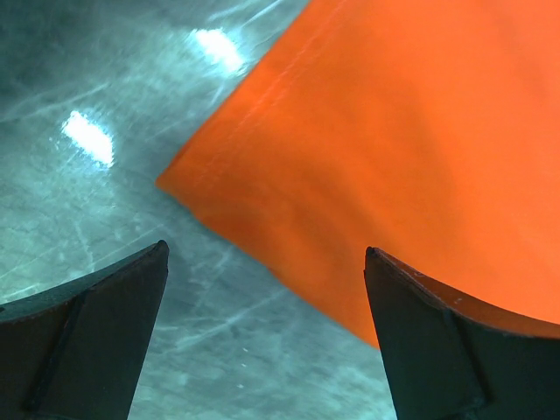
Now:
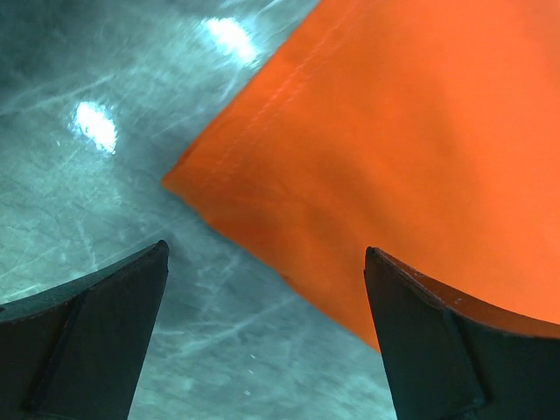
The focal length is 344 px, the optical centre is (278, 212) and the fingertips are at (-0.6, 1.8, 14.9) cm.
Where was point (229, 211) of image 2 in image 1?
[219, 209]
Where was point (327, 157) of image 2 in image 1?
[311, 158]
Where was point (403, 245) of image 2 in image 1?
[387, 242]
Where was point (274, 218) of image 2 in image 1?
[262, 215]
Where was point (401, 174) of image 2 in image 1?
[381, 174]
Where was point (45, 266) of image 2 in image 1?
[43, 266]
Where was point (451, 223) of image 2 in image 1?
[430, 220]
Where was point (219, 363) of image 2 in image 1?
[212, 357]
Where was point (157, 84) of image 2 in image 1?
[150, 91]
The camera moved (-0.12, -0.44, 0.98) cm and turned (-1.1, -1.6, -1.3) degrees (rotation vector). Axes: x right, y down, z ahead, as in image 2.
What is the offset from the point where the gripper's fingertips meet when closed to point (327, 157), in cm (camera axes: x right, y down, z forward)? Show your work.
Match in image 1: (311, 158)
Lens distortion: small
Without the rotation = (311, 158) rotated by (1.1, 1.6, 1.3) degrees = (322, 152)
Shift in x = 322 - 327 = -5 px, too small to triangulate
Estimated depth: about 15.5 cm
Right of the camera = (x - centre x) * depth / focal length = (327 - 278) * 15.5 / 344 = 2.2 cm
Down from the camera = (y - centre y) * depth / focal length = (157 - 212) * 15.5 / 344 = -2.5 cm
From the fingertips = (right, down, depth) - fingertips = (2.2, -2.5, 15.5) - (-0.6, 1.8, 14.9) = (2.8, -4.3, 0.6) cm
Between the fingers? no
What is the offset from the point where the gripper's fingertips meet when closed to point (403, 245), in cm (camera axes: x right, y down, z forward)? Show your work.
Match in image 1: (387, 242)
Lens distortion: small
Without the rotation = (387, 242) rotated by (1.1, 1.6, 1.3) degrees = (397, 238)
Shift in y = 238 - 245 = -7 px, too small to triangulate
Estimated depth: about 17.9 cm
Right of the camera = (x - centre x) * depth / focal length = (403 - 278) * 17.9 / 344 = 6.5 cm
Down from the camera = (y - centre y) * depth / focal length = (245 - 212) * 17.9 / 344 = 1.7 cm
From the fingertips = (right, down, depth) - fingertips = (6.5, 1.7, 17.9) - (-0.6, 1.8, 14.9) = (7.1, -0.1, 3.0) cm
Between the fingers? no
